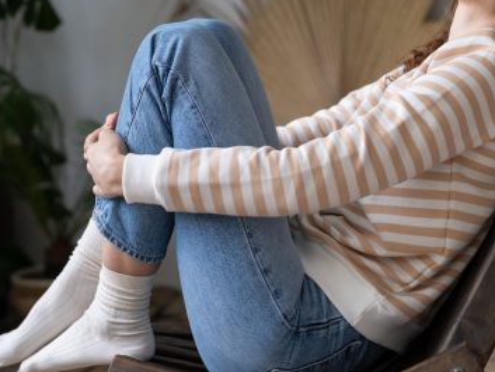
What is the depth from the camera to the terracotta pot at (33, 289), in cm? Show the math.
Opposite edges: (42, 268), (10, 308)
Real size across the line of sight ≈ 14.0 cm
Size in pixels = √((42 − 10)² + (308 − 268)²) = 51 px
Focal length ≈ 1090 px
Distance from the camera = focal length × real size ÷ size in pixels = 1090 × 14.0 ÷ 51 = 299.2 cm
